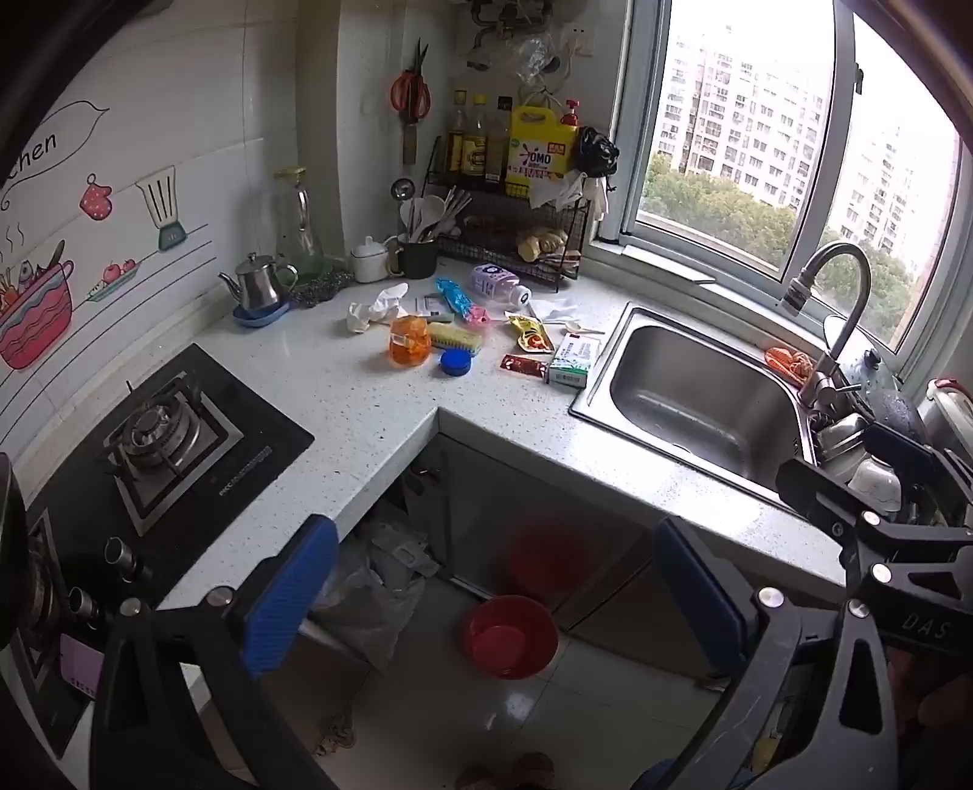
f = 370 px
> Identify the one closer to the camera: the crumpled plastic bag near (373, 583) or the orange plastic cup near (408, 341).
orange plastic cup
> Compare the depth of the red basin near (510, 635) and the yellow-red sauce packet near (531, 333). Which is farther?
red basin
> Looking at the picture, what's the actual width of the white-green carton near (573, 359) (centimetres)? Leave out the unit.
5.5
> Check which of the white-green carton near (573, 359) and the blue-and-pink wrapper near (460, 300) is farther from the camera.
blue-and-pink wrapper
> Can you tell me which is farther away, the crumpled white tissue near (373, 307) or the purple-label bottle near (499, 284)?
purple-label bottle
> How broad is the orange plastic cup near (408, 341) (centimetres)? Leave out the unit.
6.0
